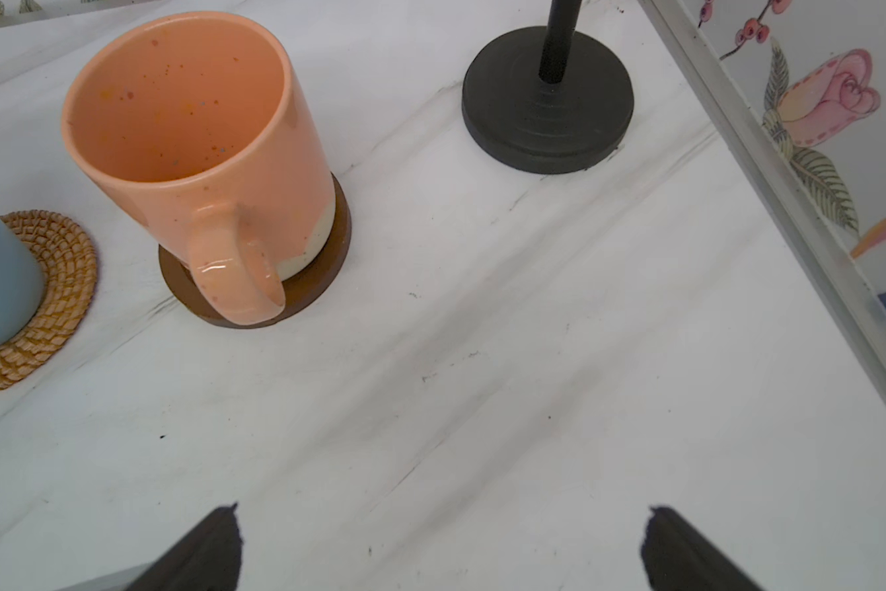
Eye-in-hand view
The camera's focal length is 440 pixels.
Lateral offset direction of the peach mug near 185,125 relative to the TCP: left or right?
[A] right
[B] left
B

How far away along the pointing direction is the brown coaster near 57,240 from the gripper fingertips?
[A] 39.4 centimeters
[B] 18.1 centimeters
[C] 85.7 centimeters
B

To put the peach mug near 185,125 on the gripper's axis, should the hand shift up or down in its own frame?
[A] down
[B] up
B

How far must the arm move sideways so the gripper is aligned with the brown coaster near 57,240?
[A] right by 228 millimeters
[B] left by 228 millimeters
B

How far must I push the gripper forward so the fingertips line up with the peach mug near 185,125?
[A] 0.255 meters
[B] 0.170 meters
B

